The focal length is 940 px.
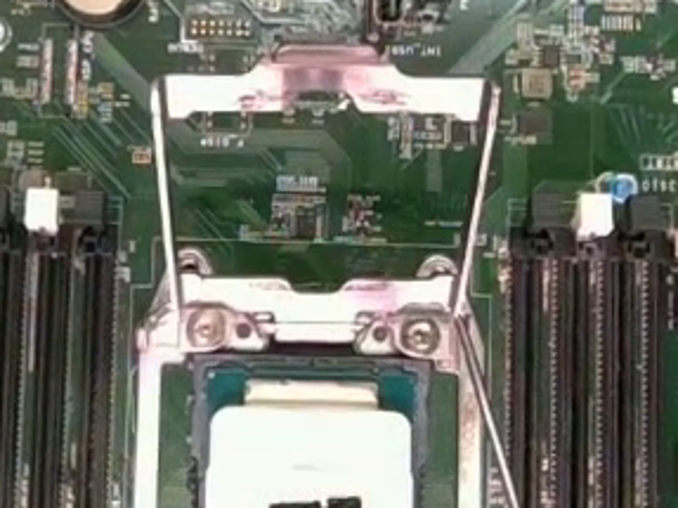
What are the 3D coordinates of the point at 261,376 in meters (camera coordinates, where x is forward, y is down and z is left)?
(0.205, 0.026, 0.017)

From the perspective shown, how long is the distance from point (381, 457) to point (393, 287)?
1.41 inches

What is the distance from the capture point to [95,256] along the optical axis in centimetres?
20.2

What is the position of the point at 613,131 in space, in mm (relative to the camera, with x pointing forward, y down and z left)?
(216, -28, -62)

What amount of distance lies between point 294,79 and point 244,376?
0.074 metres

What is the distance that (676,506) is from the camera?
0.673ft

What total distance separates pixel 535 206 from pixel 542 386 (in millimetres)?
39

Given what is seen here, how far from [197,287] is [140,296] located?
0.013 meters

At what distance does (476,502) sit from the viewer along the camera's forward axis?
21.2cm

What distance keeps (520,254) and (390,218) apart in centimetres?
2.9

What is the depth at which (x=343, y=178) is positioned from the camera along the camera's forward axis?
21.1 cm

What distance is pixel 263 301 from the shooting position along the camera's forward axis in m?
0.203

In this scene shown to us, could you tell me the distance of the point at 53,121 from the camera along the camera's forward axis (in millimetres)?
206

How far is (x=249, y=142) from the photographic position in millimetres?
210

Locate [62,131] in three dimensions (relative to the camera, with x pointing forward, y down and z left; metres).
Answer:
(0.207, -0.028, 0.062)

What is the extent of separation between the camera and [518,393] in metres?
0.212

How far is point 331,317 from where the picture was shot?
0.204 m

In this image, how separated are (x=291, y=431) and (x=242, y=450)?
0.011 metres
